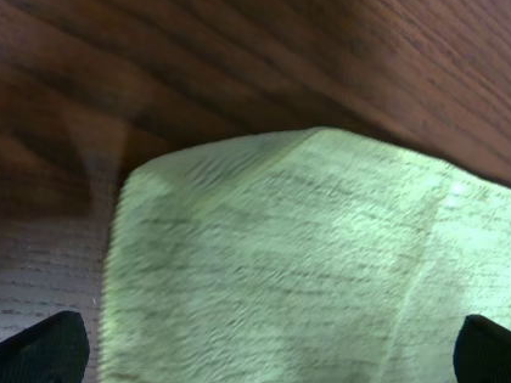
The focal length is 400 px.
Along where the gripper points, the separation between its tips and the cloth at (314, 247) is 0.065 meters.
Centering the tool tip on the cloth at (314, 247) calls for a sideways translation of 0.020 meters right.
